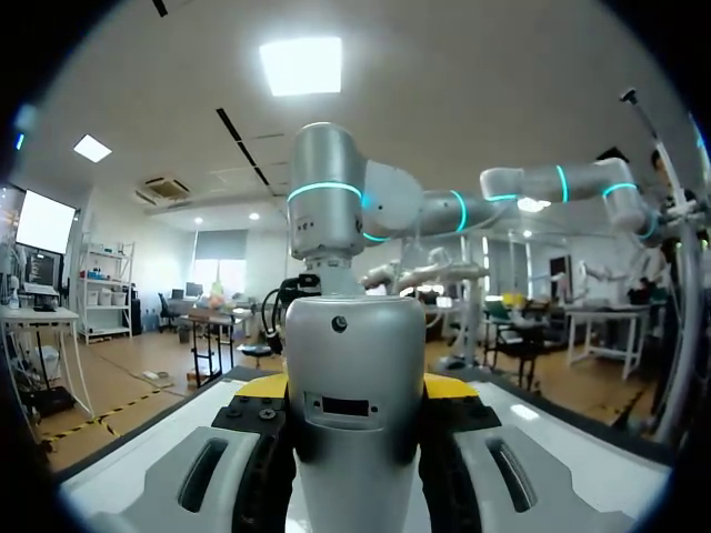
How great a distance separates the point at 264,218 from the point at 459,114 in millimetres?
3879

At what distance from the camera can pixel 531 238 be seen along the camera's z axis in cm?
410.6

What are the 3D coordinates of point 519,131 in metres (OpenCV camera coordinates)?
(1.699, -1.537, 1.745)

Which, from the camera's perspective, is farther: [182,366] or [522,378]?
[182,366]

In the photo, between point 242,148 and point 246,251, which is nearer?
point 242,148

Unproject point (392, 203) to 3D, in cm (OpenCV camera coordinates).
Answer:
(4.7, -10.4, 33.4)

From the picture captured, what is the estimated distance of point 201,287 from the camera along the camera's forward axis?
13.907 ft

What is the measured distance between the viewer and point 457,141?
2.175m

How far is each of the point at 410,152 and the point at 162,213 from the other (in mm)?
4708

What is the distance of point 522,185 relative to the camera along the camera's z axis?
1.516 ft

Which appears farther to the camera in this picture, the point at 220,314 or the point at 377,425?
the point at 220,314

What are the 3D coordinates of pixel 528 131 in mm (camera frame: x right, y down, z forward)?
(1798, -1540, 1693)

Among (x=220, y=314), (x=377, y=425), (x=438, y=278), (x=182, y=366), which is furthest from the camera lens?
(x=182, y=366)

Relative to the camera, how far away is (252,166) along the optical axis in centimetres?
266.7

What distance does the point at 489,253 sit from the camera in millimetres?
4448

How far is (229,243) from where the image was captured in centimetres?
447.8

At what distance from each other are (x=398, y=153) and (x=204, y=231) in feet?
14.359

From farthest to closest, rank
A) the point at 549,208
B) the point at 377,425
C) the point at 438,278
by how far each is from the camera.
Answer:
the point at 549,208
the point at 438,278
the point at 377,425

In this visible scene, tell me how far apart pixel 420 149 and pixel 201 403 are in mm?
2894

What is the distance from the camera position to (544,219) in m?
3.734

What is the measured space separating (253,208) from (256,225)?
84.6cm

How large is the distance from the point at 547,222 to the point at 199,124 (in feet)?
19.866

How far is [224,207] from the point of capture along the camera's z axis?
11.906 feet
